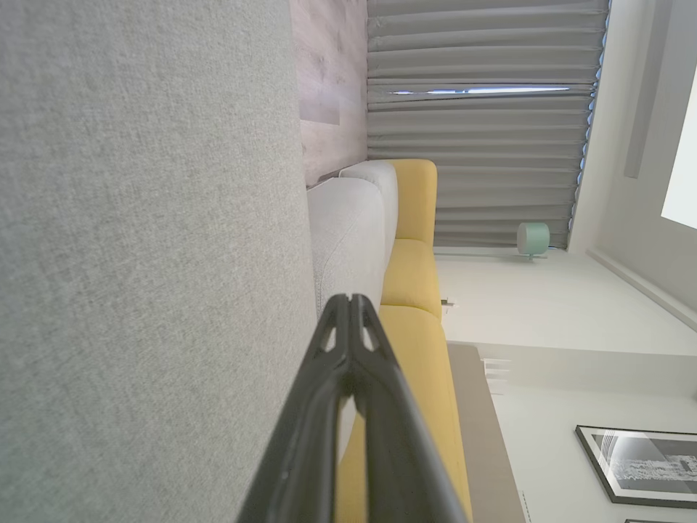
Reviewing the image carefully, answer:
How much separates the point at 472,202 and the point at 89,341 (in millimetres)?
3745

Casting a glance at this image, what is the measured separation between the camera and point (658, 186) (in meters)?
2.654

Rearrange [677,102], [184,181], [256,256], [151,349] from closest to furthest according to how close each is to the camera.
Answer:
1. [151,349]
2. [184,181]
3. [256,256]
4. [677,102]

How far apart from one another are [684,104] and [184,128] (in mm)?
3475

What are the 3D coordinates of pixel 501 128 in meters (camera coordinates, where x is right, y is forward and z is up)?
(1.413, 3.311, 1.233)

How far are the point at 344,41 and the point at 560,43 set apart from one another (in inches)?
80.62

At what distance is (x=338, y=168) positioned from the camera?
2.280 meters

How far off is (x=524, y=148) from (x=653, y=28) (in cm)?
125.8

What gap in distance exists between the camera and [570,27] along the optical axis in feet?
9.774

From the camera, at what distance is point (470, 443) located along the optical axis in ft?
4.337

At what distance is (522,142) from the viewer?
3.321 meters

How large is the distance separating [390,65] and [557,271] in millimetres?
2354

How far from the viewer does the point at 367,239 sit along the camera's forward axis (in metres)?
1.018

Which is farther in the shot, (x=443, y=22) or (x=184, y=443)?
(x=443, y=22)

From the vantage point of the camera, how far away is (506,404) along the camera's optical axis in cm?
186.5

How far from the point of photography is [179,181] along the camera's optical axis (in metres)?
0.162

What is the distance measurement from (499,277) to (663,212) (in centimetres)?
123.8

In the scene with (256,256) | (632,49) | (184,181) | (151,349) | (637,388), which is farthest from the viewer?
(632,49)

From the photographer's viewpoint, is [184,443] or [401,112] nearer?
[184,443]

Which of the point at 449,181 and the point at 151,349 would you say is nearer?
the point at 151,349

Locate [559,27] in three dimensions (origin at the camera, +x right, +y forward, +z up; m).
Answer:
(1.783, 2.995, 1.978)

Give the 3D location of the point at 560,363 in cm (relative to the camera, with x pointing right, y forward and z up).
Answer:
(117.7, 192.3, -56.6)

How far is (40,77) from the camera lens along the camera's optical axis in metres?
0.102
